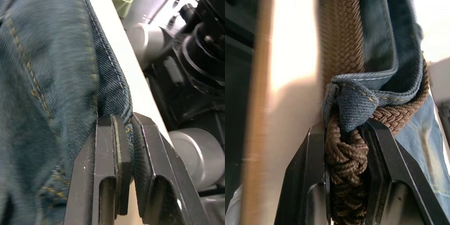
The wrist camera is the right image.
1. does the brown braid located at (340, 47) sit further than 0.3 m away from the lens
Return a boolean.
false
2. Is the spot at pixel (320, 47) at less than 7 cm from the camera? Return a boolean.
false
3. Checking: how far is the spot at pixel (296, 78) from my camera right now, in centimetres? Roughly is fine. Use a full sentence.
From where the picture was taken, the spot at pixel (296, 78) is about 14 cm away.
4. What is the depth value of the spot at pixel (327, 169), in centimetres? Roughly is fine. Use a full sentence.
The camera is separated from the spot at pixel (327, 169) by 6 cm.
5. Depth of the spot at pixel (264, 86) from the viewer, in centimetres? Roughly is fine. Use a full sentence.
The estimated depth of the spot at pixel (264, 86) from the camera is 12 cm.
